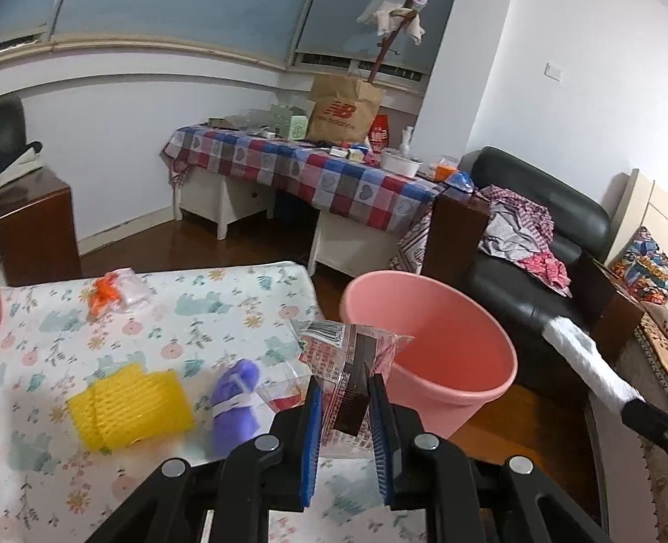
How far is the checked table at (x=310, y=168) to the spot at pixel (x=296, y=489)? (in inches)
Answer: The actual distance between the checked table at (x=310, y=168) and the spot at pixel (x=296, y=489) is close to 45.3 in.
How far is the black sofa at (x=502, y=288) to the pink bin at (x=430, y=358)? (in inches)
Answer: The actual distance between the black sofa at (x=502, y=288) and the pink bin at (x=430, y=358) is close to 24.6 in.
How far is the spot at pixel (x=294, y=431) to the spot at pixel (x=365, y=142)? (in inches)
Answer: The actual distance between the spot at pixel (x=294, y=431) and the spot at pixel (x=365, y=142) is close to 64.1 in.
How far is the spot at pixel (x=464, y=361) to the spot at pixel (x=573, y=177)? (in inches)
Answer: The actual distance between the spot at pixel (x=464, y=361) and the spot at pixel (x=573, y=177) is close to 59.1 in.
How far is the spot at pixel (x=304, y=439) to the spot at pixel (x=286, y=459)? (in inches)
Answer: The actual distance between the spot at pixel (x=304, y=439) and the spot at pixel (x=286, y=459) is close to 0.3 in.
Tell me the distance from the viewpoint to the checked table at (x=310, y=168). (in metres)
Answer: Seen from the camera, the checked table at (x=310, y=168) lies at a depth of 1.120 m.
